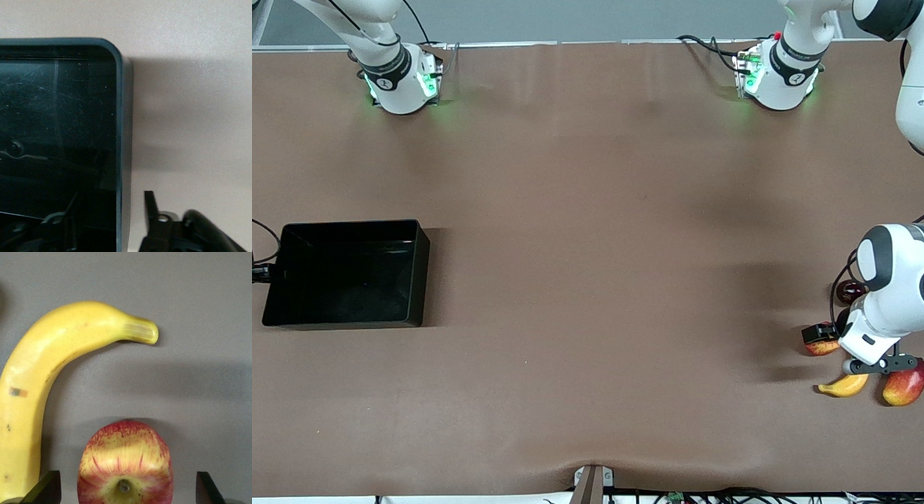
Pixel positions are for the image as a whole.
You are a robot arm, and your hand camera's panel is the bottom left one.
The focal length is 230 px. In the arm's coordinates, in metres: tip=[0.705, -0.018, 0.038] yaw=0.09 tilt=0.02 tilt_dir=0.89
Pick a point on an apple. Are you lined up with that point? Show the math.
Apple: pixel (124, 487)
Where the gripper would land: (128, 484)
Offset right in the image ≈ -0.002 m
Offset up in the image ≈ 0.005 m
Image right, in the arm's axes = (cos(yaw), sin(yaw)) = (cos(0.09), sin(0.09)) = (0.996, 0.090)
Image up, in the arm's axes = (-sin(yaw), cos(yaw)) = (-0.090, 0.996)
Move = offset right × image right + offset up × image up = -0.002 × (0.996, 0.090) + 0.005 × (-0.090, 0.996) = (-0.002, 0.005) m
Target = tip + move = (0.705, -0.018) + (-0.002, 0.005) = (0.703, -0.013) m
Length of the move = √((-0.002)² + 0.005²) = 0.005 m
Lined up (within 0.02 m)? 0.005 < 0.02, so yes
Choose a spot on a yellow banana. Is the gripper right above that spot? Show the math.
Yellow banana: pixel (40, 389)
Where the gripper would land: (128, 484)
Offset right in the image ≈ -0.063 m
Offset up in the image ≈ 0.069 m
Image right, in the arm's axes = (cos(yaw), sin(yaw)) = (cos(0.09), sin(0.09)) = (0.996, 0.090)
Image up, in the arm's axes = (-sin(yaw), cos(yaw)) = (-0.090, 0.996)
Move = offset right × image right + offset up × image up = -0.063 × (0.996, 0.090) + 0.069 × (-0.090, 0.996) = (-0.069, 0.063) m
Target = tip + move = (0.705, -0.018) + (-0.069, 0.063) = (0.636, 0.045) m
Length of the move = √((-0.069)² + 0.063²) = 0.093 m
Lined up (within 0.02 m)? 0.093 ≥ 0.02, so no
